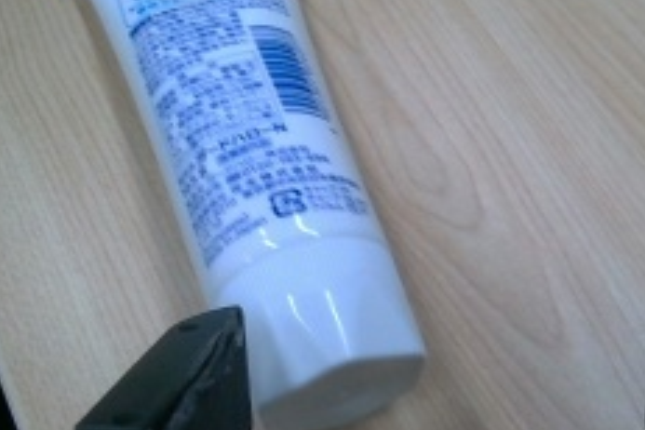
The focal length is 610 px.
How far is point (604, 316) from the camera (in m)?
0.153
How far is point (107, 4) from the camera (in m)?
0.155
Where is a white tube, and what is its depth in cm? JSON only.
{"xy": [205, 26], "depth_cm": 14.3}
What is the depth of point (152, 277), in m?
0.152
